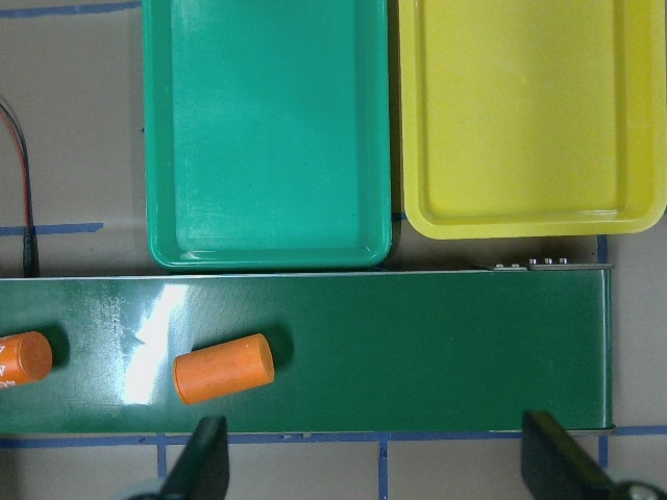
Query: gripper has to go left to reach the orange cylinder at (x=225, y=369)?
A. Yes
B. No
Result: A
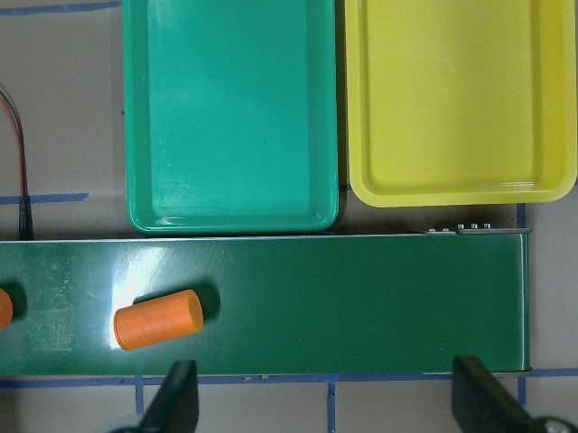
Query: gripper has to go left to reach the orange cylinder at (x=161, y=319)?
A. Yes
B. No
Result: A
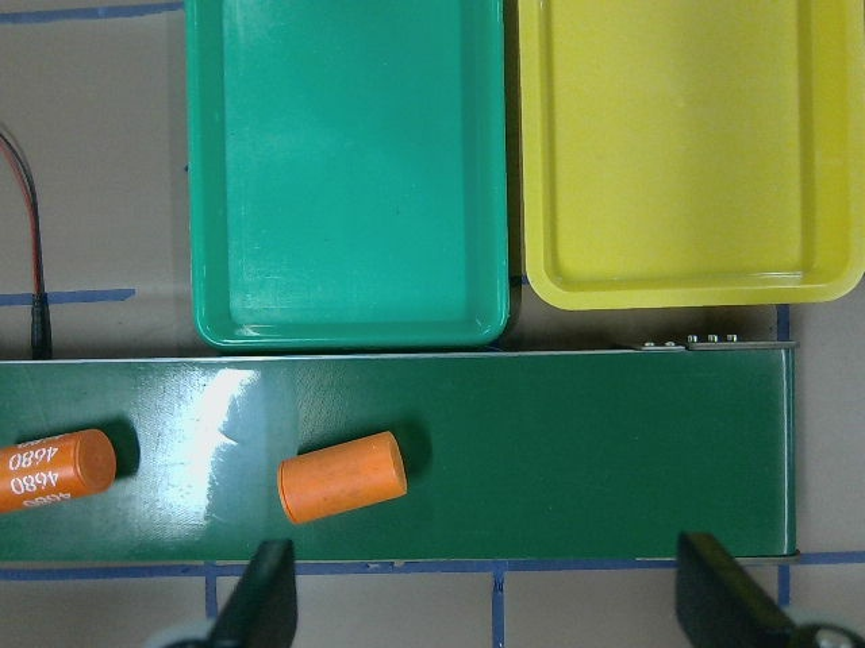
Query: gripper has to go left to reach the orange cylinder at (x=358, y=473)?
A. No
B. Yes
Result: B
